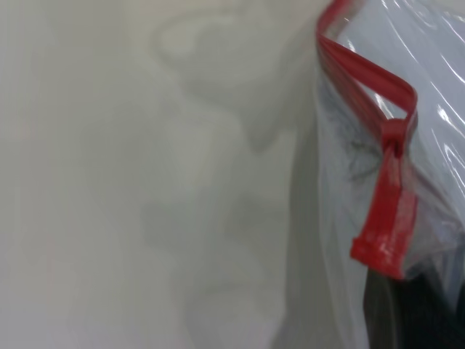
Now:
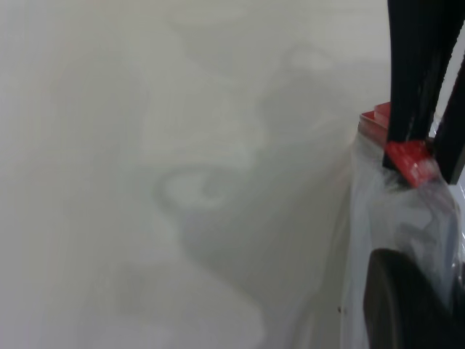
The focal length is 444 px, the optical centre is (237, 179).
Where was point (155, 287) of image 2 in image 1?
[178, 162]
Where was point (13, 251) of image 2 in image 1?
[45, 156]
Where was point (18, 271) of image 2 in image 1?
[54, 172]
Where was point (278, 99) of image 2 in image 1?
out of view
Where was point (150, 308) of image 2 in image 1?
[177, 181]
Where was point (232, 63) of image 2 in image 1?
out of view
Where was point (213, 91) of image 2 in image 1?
out of view
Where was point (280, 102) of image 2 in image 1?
out of view
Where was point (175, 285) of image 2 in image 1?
[195, 157]
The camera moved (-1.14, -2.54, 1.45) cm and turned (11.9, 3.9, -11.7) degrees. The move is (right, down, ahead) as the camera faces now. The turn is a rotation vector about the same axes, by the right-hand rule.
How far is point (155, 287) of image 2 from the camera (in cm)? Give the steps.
Match in image 1: (178, 162)
Lens distortion: small
Corrected for the turn = (178, 162) rotated by (-11.9, -3.9, 11.7) degrees = (141, 240)
Shift in y = 240 − 287 = -47 px
Pixels from centre = 240 − 179 = 61 px
Depth = (focal length × move down − pixels from centre × move ahead) ÷ shift = (444 × (-2.54) − 61 × 1.45) ÷ (-47) = (-1127.76 − 88.45) ÷ (-47) = -1216.21 ÷ (-47) = 25.9 cm
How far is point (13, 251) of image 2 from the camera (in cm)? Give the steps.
Match in image 1: (45, 156)
Lens distortion: small
Corrected for the turn = (45, 156) rotated by (-11.9, -3.9, 11.7) degrees = (7, 206)
Shift in y = 206 − 251 = -45 px
Pixels from centre = 206 − 179 = 27 px
Depth = (focal length × move down − pixels from centre × move ahead) ÷ shift = (444 × (-2.54) − 27 × 1.45) ÷ (-45) = (-1127.76 − 39.15) ÷ (-45) = -1166.91 ÷ (-45) = 25.9 cm
